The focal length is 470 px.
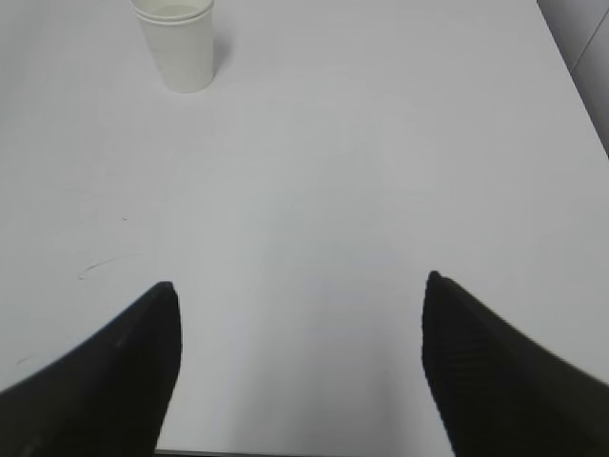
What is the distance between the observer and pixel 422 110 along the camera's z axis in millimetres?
483

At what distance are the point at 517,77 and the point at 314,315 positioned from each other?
371mm

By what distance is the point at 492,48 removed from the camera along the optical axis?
1.827 feet

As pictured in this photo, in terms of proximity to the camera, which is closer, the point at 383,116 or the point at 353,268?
the point at 353,268

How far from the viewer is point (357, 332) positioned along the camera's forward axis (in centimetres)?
33.7

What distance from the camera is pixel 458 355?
0.10m

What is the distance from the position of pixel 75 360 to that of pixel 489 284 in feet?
1.12

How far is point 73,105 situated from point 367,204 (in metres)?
0.30

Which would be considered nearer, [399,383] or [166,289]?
[166,289]

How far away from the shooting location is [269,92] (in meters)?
0.48

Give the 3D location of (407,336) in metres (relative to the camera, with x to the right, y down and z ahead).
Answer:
(0.073, 0.090, 0.338)

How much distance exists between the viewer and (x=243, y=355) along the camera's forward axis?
32.2cm

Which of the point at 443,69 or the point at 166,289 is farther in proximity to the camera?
the point at 443,69

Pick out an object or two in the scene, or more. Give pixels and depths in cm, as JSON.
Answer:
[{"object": "single paper cup", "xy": [179, 43], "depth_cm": 42.0}]

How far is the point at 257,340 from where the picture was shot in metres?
0.33

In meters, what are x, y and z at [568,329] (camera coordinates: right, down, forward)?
(0.194, 0.088, 0.349)

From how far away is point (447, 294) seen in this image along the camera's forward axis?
4.25 inches

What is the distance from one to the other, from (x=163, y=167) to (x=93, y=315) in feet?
0.47
